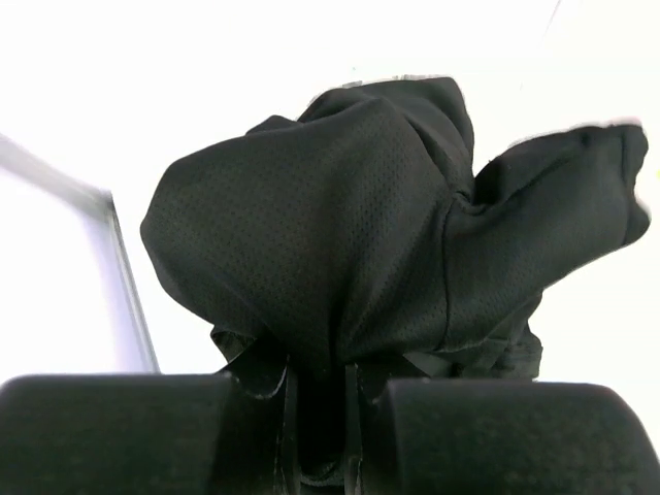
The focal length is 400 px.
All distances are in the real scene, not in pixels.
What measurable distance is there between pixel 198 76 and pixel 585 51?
59.0 cm

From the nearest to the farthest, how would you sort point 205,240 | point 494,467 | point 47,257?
point 494,467 → point 205,240 → point 47,257

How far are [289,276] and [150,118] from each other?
58.6 cm

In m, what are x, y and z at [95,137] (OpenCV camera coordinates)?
(-0.333, -0.160, 0.561)

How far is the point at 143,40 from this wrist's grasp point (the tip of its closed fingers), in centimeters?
47.6

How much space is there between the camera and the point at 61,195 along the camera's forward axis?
1.978 feet

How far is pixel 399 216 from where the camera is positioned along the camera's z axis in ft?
0.291

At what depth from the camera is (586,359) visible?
490 mm

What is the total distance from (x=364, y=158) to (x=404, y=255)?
2.3 centimetres

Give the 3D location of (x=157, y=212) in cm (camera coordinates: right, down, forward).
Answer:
(-3.7, -0.8, 8.6)

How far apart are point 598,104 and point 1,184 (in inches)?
33.02

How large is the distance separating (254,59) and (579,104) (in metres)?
0.484

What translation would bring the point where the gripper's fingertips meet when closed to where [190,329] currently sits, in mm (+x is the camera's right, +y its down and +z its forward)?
(-205, 95, 438)

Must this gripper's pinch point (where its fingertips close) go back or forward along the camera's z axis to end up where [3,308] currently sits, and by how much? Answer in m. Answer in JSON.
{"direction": "forward", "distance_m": 0.280}

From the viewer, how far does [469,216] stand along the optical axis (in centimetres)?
9.7

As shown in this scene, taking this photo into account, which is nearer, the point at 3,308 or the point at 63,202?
the point at 3,308

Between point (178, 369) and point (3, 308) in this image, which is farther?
point (178, 369)

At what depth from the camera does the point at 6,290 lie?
44.5 cm

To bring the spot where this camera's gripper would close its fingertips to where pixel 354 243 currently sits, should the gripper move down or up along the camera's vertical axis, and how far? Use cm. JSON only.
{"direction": "up", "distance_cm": 2.1}

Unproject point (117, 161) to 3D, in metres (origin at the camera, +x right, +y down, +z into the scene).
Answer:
(-0.331, -0.139, 0.616)

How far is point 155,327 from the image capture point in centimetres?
59.7

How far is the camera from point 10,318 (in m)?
0.433

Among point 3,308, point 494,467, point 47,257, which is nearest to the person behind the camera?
point 494,467

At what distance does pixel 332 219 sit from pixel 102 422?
0.192 ft

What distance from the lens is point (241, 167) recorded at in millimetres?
84

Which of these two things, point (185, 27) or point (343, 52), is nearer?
point (185, 27)

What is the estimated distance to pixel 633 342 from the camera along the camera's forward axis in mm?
487
